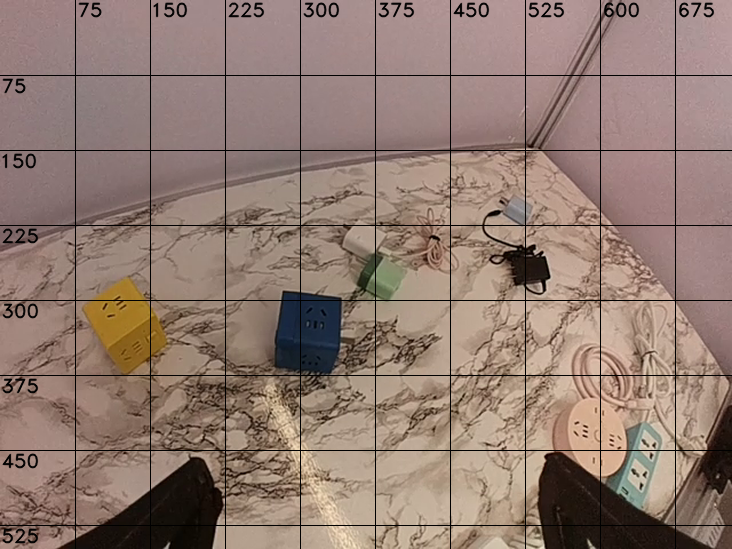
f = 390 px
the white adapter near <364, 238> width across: 4.6 cm
